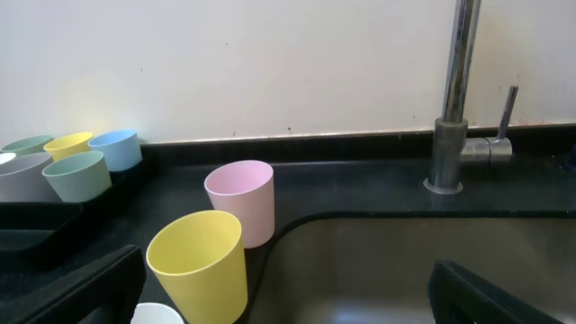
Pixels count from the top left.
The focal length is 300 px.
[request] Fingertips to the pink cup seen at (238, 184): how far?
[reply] 10.7 in
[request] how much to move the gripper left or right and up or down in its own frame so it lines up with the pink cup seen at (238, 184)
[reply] left: 2.5 in, down: 4.6 in
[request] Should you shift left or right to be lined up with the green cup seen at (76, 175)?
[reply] left
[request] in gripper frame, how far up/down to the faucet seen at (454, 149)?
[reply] down: 3.2 in
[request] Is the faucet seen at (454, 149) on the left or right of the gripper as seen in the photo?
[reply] right
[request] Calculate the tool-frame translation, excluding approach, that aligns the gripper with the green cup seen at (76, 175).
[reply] left: 11.2 in, down: 4.7 in
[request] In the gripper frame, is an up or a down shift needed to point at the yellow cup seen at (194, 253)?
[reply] down
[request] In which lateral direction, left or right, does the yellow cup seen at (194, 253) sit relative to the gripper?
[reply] left
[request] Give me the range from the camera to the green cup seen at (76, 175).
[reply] 15.3 in
